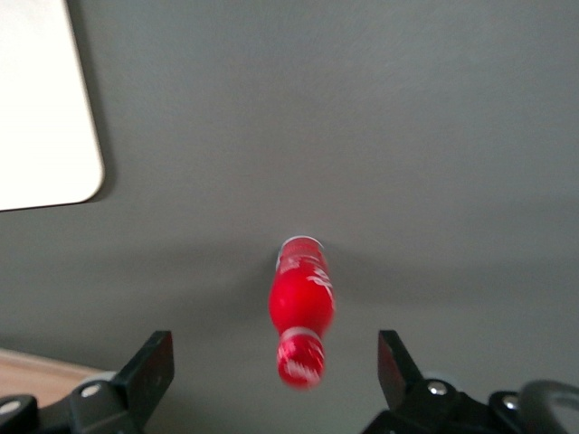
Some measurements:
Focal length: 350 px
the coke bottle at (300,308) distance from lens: 22.4 centimetres
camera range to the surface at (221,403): 40.4 centimetres
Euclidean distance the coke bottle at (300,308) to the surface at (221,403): 25.6 centimetres
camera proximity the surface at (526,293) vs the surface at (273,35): The surface at (273,35)
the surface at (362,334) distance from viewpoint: 38.2 centimetres
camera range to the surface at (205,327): 38.2 centimetres
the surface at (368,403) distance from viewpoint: 40.2 centimetres
